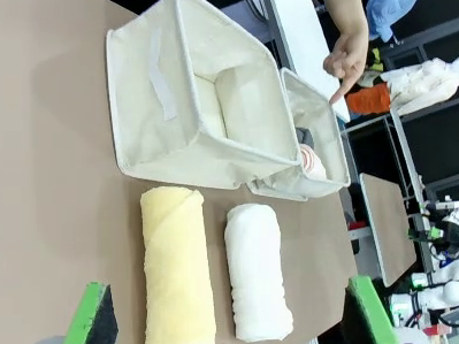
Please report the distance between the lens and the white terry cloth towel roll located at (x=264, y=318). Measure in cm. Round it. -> About 57 centimeters
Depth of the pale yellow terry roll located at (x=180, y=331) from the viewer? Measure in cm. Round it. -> About 42 centimeters
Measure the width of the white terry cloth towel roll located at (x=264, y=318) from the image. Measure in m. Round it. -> About 0.08 meters
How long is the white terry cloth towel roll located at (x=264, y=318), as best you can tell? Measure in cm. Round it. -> About 20 centimeters
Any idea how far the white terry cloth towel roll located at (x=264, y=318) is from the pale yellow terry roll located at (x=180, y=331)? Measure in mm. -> About 183 millimeters
